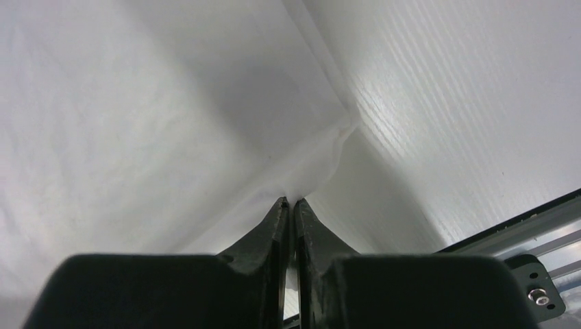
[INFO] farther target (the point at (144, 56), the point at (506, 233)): The point at (506, 233).
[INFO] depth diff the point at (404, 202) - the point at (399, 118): 0.030 meters.
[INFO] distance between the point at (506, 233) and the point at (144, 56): 0.299 meters.
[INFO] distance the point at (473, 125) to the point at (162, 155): 0.226 meters.
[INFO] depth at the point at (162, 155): 0.227 meters.
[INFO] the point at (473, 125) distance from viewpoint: 0.199 meters.
